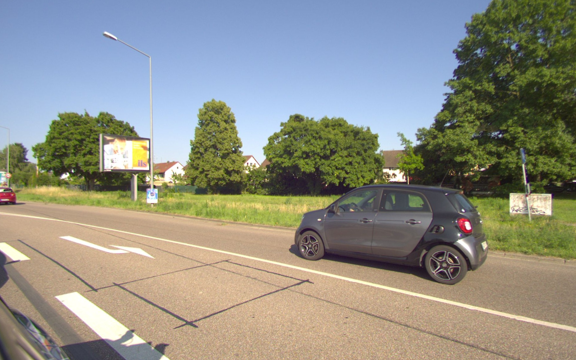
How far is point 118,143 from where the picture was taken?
24.2 metres

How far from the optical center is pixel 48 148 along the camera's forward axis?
171ft

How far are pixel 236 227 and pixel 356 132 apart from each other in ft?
93.3

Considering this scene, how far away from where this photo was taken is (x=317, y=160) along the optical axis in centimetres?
3531

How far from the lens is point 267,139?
4423 centimetres

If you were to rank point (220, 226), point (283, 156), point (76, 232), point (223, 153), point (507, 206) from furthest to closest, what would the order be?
1. point (223, 153)
2. point (283, 156)
3. point (220, 226)
4. point (76, 232)
5. point (507, 206)

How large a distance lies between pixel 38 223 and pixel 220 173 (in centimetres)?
3323

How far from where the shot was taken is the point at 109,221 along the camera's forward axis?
45.2 feet

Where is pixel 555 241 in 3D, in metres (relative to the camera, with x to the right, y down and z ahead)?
(3.49, 0.78, 4.09)

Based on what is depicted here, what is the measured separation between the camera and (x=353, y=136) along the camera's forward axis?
38.9m

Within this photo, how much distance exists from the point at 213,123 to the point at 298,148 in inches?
722

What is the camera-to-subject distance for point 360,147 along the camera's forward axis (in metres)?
36.7

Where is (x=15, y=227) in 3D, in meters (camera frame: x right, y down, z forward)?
(-10.20, 1.73, 11.45)

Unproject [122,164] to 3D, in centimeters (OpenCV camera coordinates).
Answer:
(-1316, -117, 2440)

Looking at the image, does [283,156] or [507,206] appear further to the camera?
[283,156]

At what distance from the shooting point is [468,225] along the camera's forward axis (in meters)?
4.58

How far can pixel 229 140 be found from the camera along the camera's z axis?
47.6 metres

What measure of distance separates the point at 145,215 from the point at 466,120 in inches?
1251

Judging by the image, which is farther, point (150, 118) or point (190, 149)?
point (190, 149)

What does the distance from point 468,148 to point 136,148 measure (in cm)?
3011

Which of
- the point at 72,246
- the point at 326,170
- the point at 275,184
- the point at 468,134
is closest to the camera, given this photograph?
the point at 72,246

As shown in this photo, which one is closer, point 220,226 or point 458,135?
point 220,226

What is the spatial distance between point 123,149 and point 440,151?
3586cm
